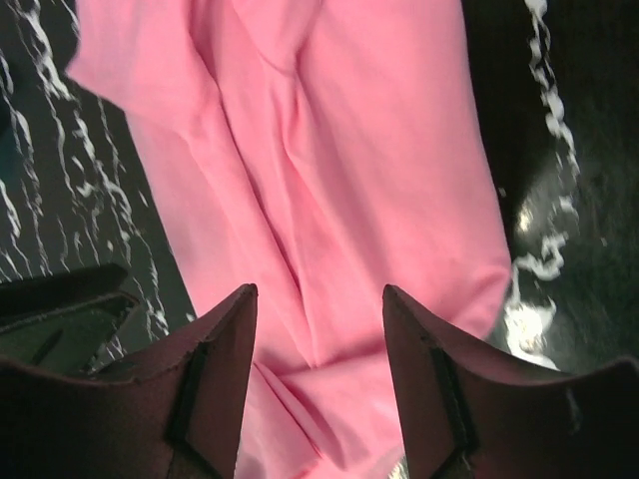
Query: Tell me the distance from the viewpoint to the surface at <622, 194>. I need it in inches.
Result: about 6.7 in
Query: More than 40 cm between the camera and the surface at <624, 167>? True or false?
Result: false
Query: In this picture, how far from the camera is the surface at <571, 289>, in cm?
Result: about 18.8 cm
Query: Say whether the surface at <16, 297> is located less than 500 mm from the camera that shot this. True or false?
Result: true
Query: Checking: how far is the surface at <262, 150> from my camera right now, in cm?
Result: about 22.8 cm
